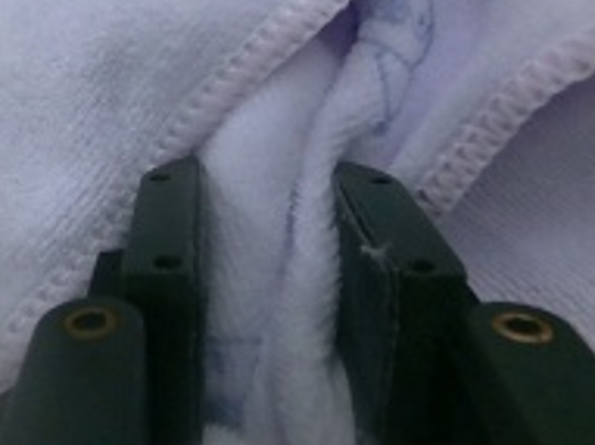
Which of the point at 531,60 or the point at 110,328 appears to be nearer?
the point at 110,328

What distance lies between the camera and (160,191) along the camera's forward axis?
100 mm

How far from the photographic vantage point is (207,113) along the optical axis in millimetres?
127

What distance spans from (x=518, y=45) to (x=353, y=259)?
2.05 inches

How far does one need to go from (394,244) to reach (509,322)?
0.054 ft

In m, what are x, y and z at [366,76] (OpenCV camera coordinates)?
(0.013, -0.029, 0.133)

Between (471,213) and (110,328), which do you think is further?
(471,213)

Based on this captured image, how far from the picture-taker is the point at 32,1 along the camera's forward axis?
0.491 feet

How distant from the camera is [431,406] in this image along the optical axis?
3.33 inches

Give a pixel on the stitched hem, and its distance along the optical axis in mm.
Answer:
[325, 7], 128 mm

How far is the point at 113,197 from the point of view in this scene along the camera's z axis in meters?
0.117

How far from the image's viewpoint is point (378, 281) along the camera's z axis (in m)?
0.086

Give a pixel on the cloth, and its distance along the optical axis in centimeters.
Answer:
(278, 275), 11.1 centimeters

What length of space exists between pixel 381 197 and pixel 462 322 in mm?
27

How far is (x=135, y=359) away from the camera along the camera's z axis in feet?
0.216

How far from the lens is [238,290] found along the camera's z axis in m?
0.107

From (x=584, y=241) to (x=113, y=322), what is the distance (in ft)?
0.335

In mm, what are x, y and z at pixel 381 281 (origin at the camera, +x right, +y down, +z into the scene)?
(10, 7, 85)
